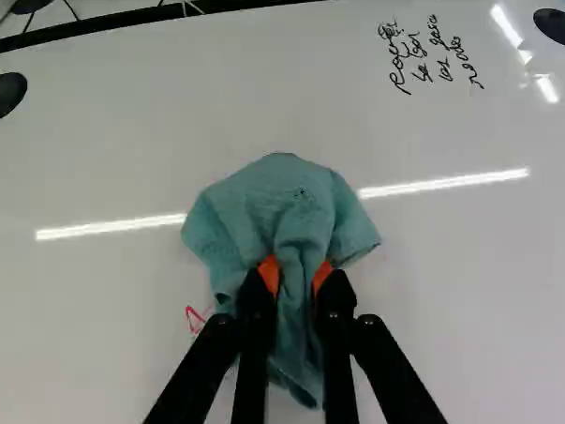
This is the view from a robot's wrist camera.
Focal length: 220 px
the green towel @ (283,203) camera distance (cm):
15.7
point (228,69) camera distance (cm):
30.1
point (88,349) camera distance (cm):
19.1
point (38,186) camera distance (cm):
25.2
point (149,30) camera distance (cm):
33.4
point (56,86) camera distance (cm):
30.5
